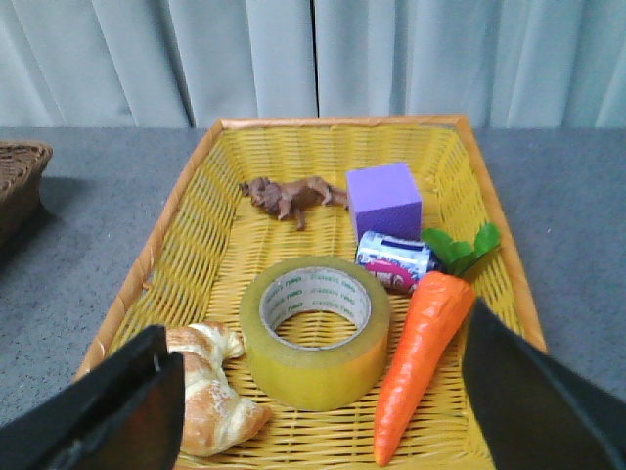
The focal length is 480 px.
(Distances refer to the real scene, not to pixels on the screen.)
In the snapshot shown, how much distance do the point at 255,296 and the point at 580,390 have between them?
11.75 inches

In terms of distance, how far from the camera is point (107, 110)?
725 mm

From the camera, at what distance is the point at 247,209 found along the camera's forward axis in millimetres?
520

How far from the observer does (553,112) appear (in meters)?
0.646

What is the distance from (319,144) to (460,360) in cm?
28.3

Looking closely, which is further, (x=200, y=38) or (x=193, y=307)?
(x=200, y=38)

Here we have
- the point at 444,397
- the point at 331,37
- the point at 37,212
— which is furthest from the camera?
the point at 331,37

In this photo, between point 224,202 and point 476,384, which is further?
point 224,202

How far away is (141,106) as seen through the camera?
27.79 inches

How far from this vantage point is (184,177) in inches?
18.65

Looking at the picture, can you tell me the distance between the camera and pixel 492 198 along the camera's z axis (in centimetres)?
41.3

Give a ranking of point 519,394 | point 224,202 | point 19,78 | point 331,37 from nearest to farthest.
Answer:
point 519,394, point 224,202, point 331,37, point 19,78

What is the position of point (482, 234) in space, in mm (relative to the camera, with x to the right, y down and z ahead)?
(137, 9, 384)

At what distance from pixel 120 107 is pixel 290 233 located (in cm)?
38.9

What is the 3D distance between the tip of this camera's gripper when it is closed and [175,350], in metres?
0.236

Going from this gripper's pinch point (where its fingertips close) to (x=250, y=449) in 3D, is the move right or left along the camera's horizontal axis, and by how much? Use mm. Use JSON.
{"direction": "left", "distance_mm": 41}

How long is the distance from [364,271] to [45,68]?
58.1 centimetres

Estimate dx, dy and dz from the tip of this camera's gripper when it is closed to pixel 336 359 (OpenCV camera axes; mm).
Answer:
(15, 56, 196)

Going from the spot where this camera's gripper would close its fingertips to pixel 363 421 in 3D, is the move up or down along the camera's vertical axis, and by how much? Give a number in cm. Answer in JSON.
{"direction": "down", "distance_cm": 10.1}

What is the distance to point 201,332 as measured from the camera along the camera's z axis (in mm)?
352

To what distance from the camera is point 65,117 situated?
0.744m

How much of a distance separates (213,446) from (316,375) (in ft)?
0.243

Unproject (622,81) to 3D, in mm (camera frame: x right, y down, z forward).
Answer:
(392, -177, 608)

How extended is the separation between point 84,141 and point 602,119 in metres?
0.718

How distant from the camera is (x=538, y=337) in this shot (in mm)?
305

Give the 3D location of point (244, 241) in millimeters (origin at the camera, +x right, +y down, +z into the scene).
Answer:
(-67, 18, 486)

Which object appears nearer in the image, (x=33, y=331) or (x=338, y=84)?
(x=33, y=331)
